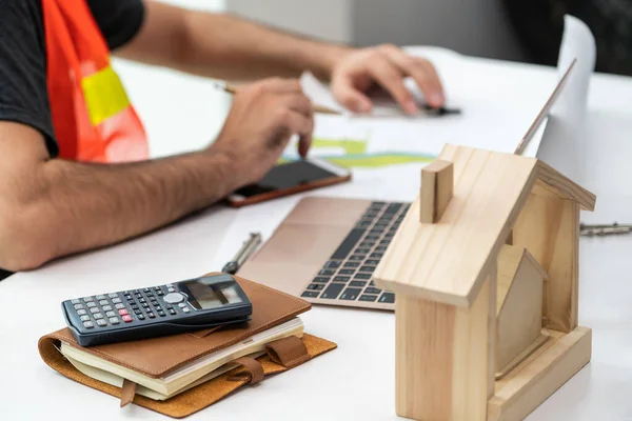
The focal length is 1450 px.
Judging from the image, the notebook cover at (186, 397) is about 0.22 m long.
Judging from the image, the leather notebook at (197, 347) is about 0.22 m long.
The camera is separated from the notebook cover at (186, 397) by 1.11 m.
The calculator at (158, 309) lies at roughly 1.15 m from the camera.
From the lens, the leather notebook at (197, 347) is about 1.12 m away.
